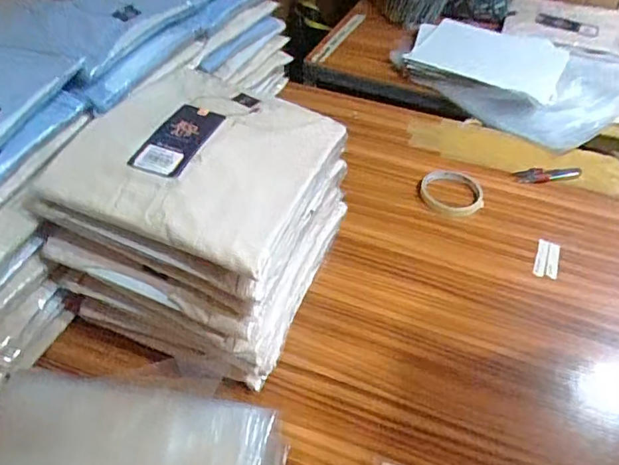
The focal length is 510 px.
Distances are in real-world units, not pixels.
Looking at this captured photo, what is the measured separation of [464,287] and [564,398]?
0.158 meters

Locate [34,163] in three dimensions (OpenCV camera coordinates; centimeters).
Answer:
(-24.8, -6.2, 46.3)

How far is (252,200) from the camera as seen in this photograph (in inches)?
18.11

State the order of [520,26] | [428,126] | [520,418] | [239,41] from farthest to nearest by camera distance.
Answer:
1. [520,26]
2. [428,126]
3. [239,41]
4. [520,418]

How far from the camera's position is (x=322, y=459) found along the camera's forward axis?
47.3 cm

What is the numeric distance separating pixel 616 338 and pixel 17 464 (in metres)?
0.604

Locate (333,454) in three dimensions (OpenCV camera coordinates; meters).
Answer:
(0.022, 0.206, 0.476)

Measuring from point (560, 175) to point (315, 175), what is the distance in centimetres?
45.3

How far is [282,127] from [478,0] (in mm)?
809

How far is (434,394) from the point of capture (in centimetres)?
52.0

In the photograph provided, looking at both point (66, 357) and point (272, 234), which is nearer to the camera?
point (272, 234)

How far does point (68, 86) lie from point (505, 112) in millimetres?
662

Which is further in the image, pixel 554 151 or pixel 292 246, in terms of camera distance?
pixel 554 151

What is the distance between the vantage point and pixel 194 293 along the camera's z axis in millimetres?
458

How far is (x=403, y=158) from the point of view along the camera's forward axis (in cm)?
78.0

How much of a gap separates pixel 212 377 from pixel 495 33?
88.9cm

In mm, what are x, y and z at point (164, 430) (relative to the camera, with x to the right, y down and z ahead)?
(-131, 179, 464)

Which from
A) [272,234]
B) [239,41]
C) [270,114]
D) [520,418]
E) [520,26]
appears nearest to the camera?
[272,234]

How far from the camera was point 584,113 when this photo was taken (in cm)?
83.3

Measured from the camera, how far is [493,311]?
593 millimetres

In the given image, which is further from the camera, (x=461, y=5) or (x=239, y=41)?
(x=461, y=5)

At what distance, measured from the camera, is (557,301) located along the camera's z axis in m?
0.605

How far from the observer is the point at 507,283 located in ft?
2.038
